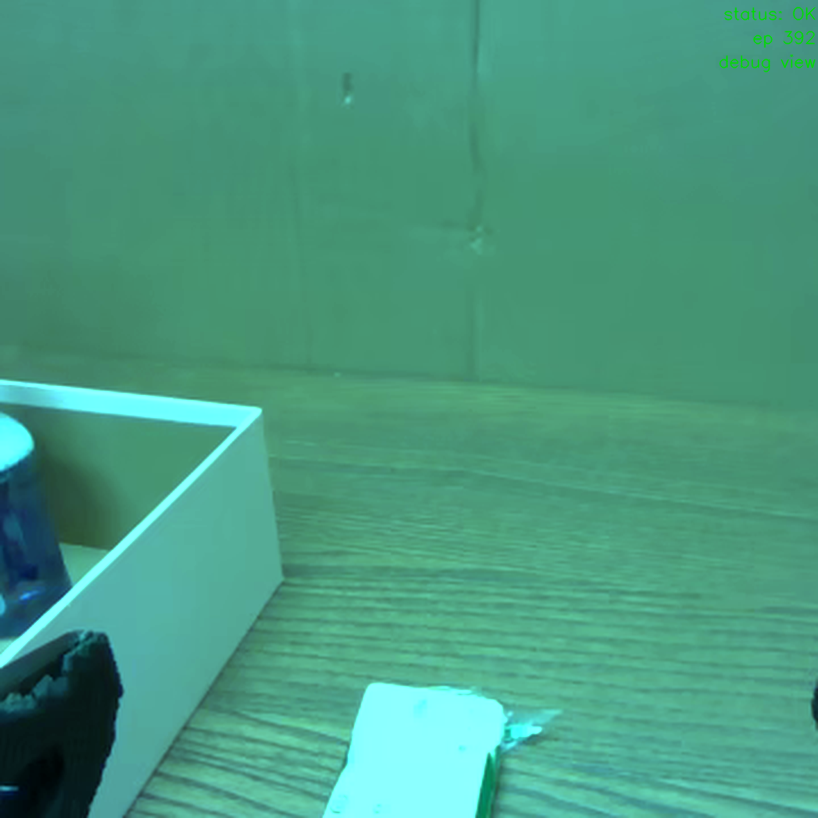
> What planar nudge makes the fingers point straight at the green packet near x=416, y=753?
16 mm to the left, 161 mm down
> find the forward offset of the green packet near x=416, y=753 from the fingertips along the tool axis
124 mm
